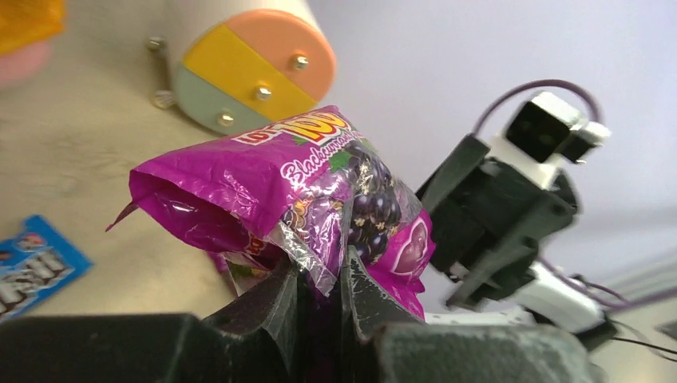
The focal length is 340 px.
Prompt: Estimate the true distance between point (485, 96) and point (496, 92).
Response: Straight line: 0.021 m.

Prompt: What's the distance from my viewpoint to point (224, 195)?
Response: It's about 0.110 m away.

Prompt: How far does the camera sit from point (96, 233)?
Response: Somewhere near 0.345 m.

Prompt: Find the depth of point (582, 38).
Response: Roughly 0.628 m from the viewpoint.

Prompt: Of the two, point (125, 227) and point (485, 96), which is closest to the camera?
Response: point (125, 227)

Prompt: Range to point (496, 92)?
Response: Maybe 0.681 m.

